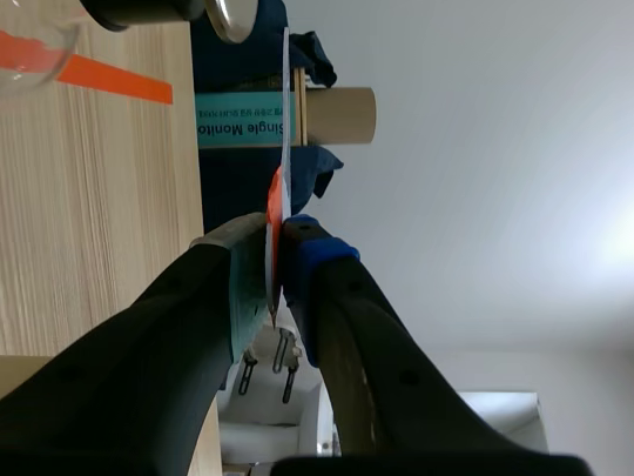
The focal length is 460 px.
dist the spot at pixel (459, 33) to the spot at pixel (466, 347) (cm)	172.9
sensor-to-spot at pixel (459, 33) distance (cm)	99.5
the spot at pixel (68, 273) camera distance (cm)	29.4
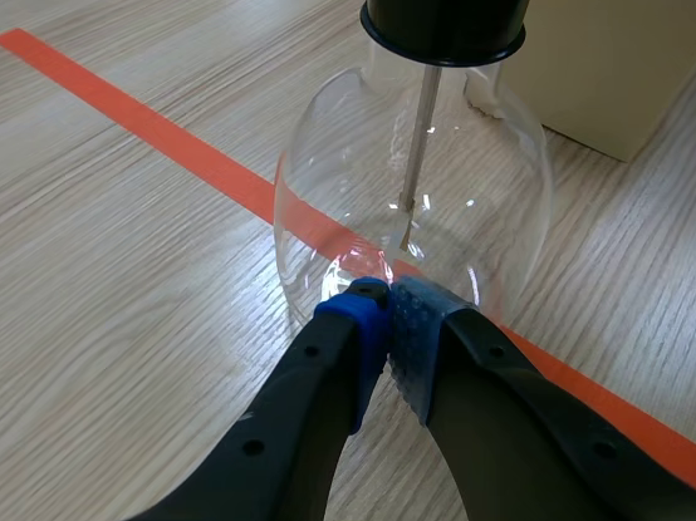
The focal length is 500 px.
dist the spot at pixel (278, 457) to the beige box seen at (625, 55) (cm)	24.9
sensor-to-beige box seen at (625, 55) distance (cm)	23.2
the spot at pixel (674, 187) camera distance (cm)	25.5
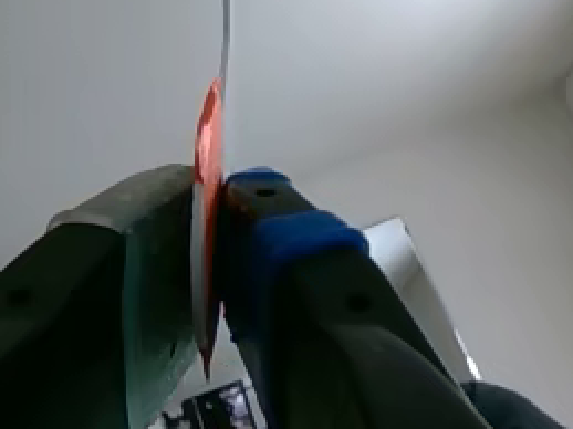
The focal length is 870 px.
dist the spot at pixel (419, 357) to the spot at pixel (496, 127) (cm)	258.6
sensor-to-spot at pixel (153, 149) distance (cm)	201.4
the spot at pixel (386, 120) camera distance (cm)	235.2
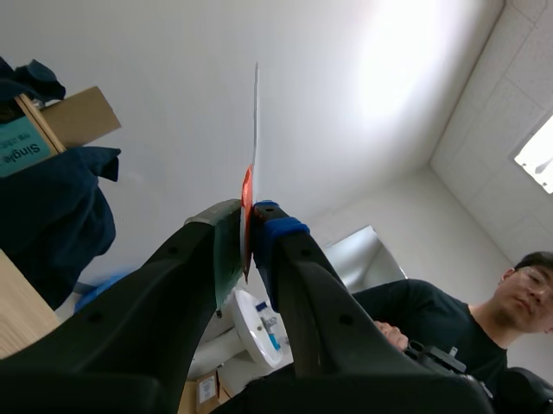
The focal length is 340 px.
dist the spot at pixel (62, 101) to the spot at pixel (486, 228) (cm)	247.0
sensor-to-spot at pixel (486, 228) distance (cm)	226.7
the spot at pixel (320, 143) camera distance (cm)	169.9
